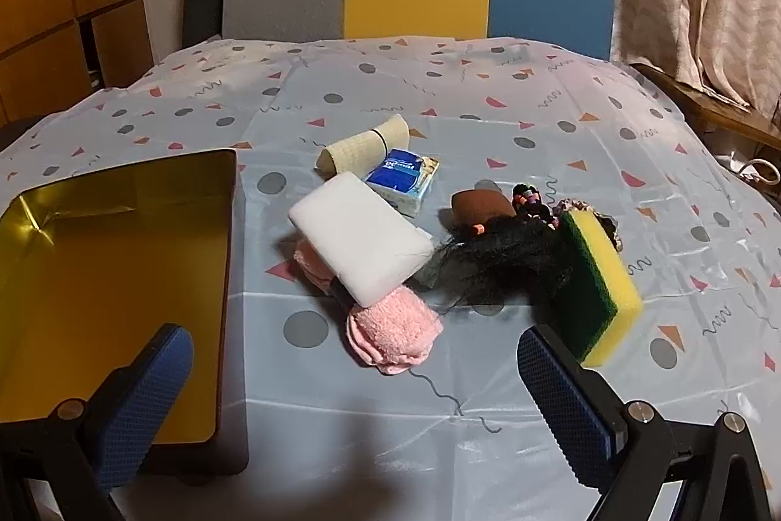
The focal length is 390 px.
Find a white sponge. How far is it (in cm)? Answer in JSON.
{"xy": [362, 239], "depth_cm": 24.5}
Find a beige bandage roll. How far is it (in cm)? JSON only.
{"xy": [358, 154], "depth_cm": 38.4}
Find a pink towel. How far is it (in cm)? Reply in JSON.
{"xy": [394, 334], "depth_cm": 22.1}
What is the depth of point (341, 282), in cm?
23.5
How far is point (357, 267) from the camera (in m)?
0.233
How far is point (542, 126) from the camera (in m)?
0.516
